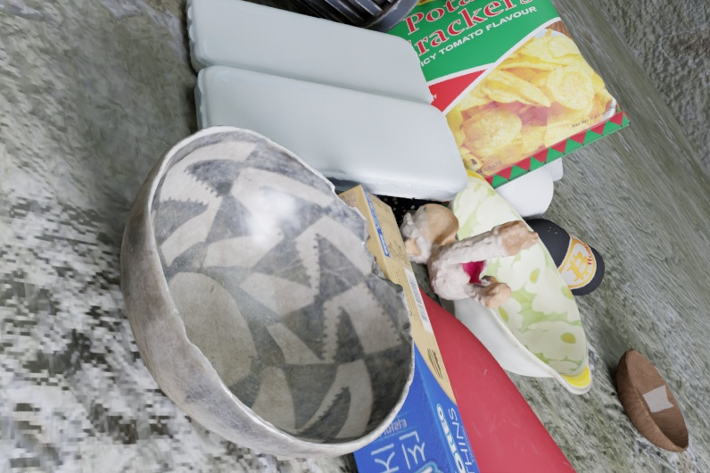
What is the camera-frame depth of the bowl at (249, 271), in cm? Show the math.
Edge pixels: (260, 134), (260, 453)
Real span parallel to the image plane: about 16.6 cm
Apparent span = 453 - 134 = 319 px
Focal length: about 820 px
Depth = focal length * real span / apparent span = 820 * 16.6 / 319 = 42.7 cm
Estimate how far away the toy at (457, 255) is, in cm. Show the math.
Edge pixels: (402, 218), (537, 243)
Real span parallel to the image plane: about 10.1 cm
Apparent span = sqrt((537 - 402)^2 + (243 - 218)^2) = 137 px
Depth = focal length * real span / apparent span = 820 * 10.1 / 137 = 60.5 cm
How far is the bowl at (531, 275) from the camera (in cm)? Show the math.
Edge pixels: (450, 207), (591, 376)
Real span parallel to the image plane: about 19.4 cm
Apparent span = sqrt((591 - 450)^2 + (376 - 207)^2) = 220 px
Depth = focal length * real span / apparent span = 820 * 19.4 / 220 = 72.3 cm
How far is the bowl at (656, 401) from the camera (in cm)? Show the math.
Edge pixels: (625, 352), (684, 451)
Real span parallel to the image plane: about 12.6 cm
Apparent span = sqrt((684 - 625)^2 + (451 - 352)^2) = 115 px
Depth = focal length * real span / apparent span = 820 * 12.6 / 115 = 89.8 cm
